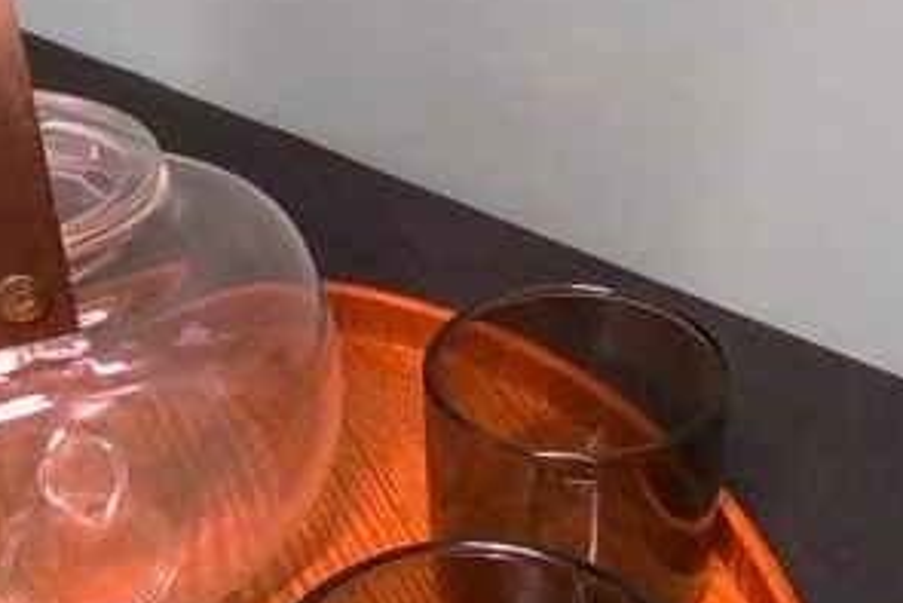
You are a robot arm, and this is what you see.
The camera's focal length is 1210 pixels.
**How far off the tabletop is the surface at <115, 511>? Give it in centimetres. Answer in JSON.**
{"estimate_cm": 4.9}

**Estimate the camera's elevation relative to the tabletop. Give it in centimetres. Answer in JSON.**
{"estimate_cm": 20.3}

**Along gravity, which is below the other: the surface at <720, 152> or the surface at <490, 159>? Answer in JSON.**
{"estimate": "surface at <490, 159>"}

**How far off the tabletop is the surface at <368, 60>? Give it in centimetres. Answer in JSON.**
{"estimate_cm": 4.0}

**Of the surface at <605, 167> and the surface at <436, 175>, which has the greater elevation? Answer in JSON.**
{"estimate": "surface at <605, 167>"}

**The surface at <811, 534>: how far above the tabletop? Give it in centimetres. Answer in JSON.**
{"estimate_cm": 0.0}

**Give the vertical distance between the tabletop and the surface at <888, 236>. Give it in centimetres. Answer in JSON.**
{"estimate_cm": 3.7}

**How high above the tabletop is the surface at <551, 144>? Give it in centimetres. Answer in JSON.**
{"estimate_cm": 3.0}

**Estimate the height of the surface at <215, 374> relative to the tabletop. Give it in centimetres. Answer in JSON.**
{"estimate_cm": 6.4}

